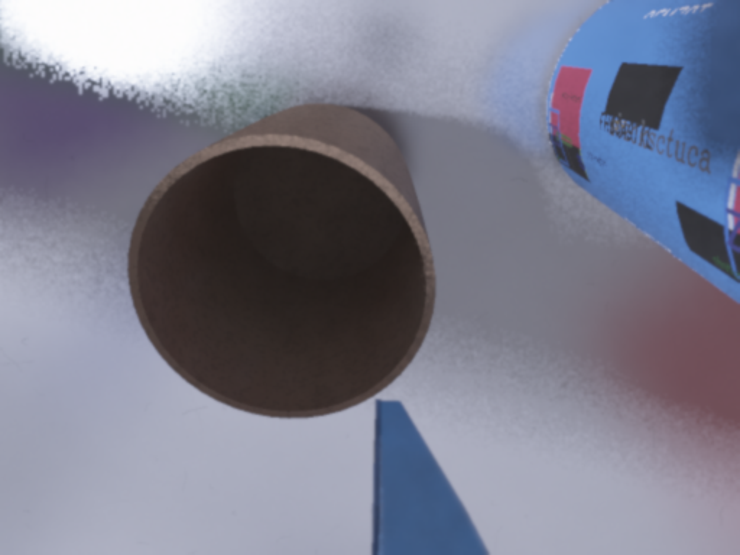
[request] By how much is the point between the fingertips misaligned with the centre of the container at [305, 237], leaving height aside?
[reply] 1.4 cm
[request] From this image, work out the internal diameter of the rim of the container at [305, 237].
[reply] 6.0 cm
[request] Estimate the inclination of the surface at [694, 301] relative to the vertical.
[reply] 90°
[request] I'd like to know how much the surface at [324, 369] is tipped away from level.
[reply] 90°
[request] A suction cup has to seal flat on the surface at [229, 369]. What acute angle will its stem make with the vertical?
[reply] 90°
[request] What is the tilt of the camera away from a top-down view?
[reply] 22°
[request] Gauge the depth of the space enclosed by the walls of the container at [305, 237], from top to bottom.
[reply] 7.5 cm
